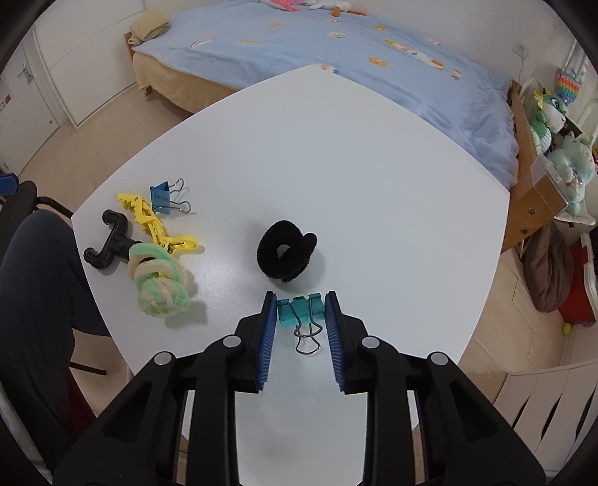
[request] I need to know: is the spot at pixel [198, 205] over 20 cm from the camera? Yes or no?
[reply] No
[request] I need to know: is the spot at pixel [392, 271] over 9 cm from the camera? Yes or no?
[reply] Yes
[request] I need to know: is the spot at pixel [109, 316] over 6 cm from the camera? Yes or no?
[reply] Yes
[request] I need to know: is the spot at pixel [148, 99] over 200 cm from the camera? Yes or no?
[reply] No
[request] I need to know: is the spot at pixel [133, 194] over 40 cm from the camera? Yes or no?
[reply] No
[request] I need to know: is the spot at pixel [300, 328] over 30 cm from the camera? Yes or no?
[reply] No
